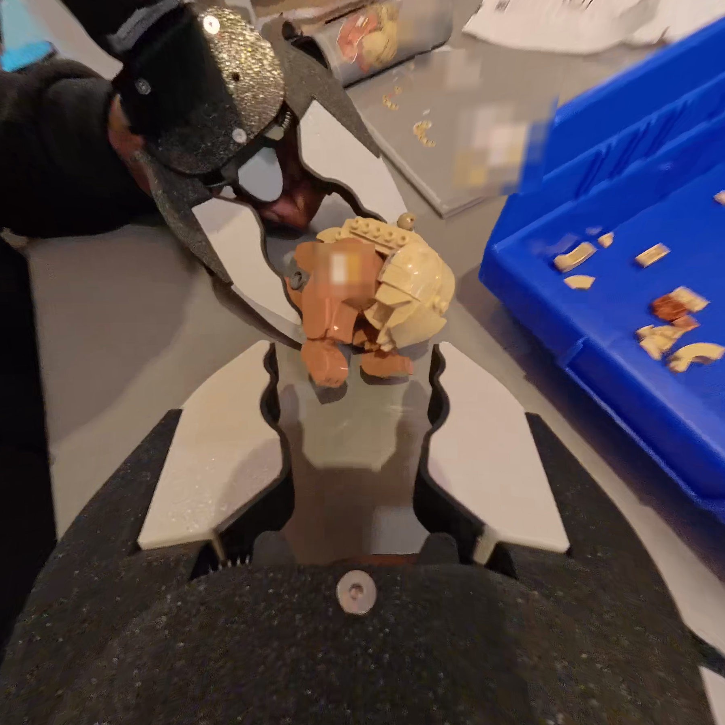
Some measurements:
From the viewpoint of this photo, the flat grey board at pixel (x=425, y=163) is 10 inches away.
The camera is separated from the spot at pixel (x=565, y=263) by 8 inches.
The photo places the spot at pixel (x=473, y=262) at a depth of 9 inches.
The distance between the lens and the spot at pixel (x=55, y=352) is 9 inches.
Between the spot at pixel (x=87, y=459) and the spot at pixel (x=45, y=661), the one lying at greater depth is the spot at pixel (x=87, y=459).
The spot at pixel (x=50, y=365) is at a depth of 9 inches.
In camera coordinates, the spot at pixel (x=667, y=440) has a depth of 5 inches.
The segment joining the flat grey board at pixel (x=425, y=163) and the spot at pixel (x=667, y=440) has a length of 10 inches.
